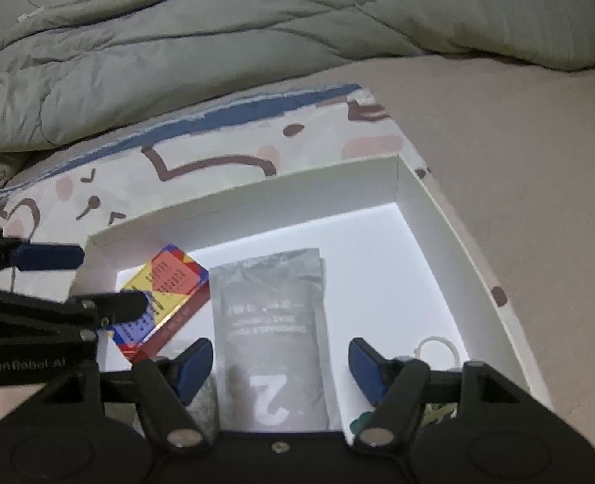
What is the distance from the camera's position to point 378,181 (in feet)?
0.852

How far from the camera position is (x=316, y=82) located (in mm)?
480

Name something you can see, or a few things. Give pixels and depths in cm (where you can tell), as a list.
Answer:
- grey pouch (272, 336): 19.0 cm
- cartoon-printed cloth (197, 156): 34.8 cm
- small white ring (435, 350)
- rumpled grey-green duvet (233, 28): 46.9 cm
- shallow white box (448, 232): 19.5 cm
- colourful card pack (171, 284): 23.3 cm

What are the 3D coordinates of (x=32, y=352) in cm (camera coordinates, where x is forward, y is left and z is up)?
(8.2, 9.4, -3.7)

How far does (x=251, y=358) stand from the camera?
181 millimetres

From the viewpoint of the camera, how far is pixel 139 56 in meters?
0.467

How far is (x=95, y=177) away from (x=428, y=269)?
0.384 metres

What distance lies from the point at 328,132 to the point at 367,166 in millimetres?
114

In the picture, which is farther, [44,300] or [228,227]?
[228,227]

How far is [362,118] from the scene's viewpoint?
0.345 metres

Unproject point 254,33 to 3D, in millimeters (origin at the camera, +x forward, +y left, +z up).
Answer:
(475, 70, 360)

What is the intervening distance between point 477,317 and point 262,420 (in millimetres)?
139

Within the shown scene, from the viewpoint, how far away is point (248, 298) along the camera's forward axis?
0.210 meters

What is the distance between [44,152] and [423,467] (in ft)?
2.610

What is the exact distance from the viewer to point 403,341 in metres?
0.199

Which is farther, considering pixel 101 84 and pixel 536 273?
pixel 101 84

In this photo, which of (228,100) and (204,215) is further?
(228,100)

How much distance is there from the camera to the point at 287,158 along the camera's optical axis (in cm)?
33.4
